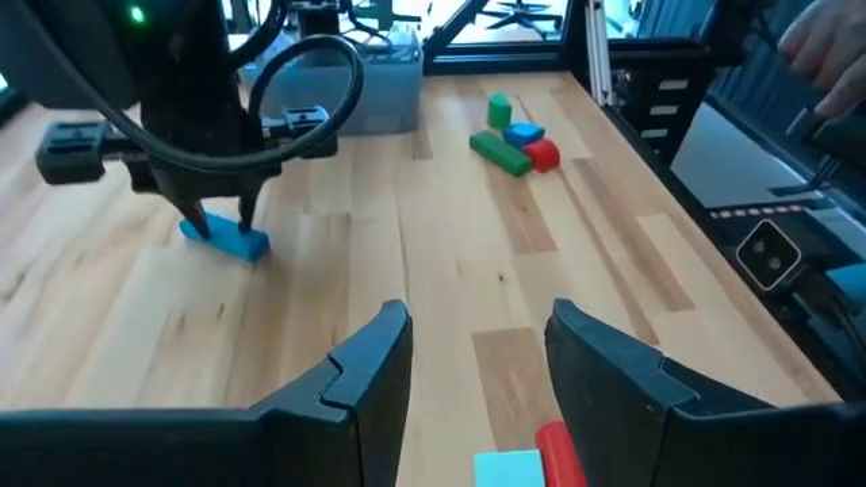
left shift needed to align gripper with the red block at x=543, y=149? no
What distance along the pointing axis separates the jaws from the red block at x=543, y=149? 37.1 cm
